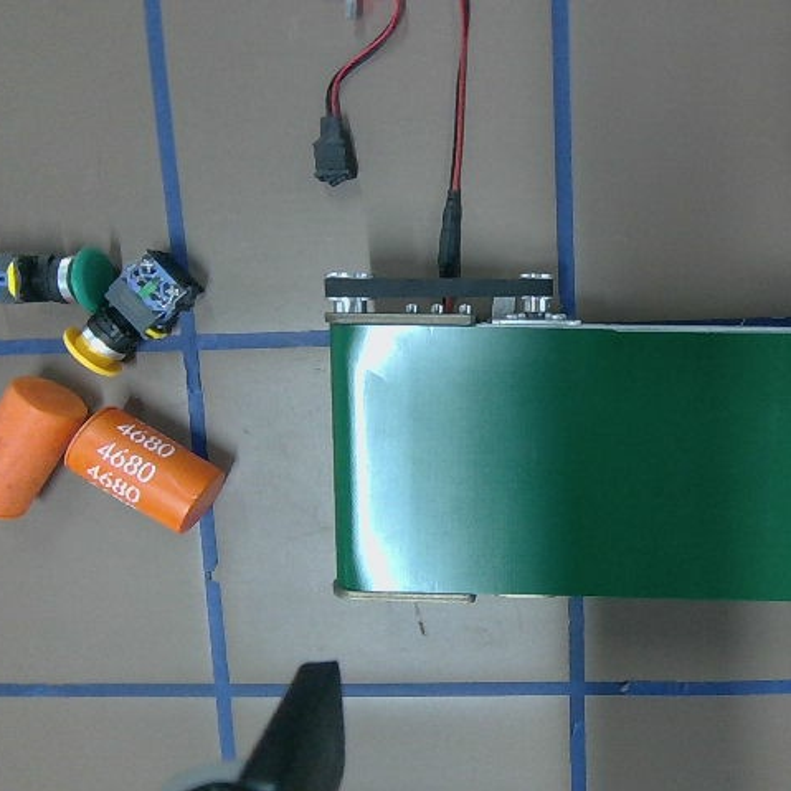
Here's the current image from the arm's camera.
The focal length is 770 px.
Along the approach direction, how far is the orange cylinder at (118, 453) past the fingertips? Measure in centimetres. Return JSON. Answer: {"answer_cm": 29.7}
Left or right: which way must the jaws travel to line up with the orange cylinder at (118, 453)? Return JSON. Answer: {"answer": "left"}
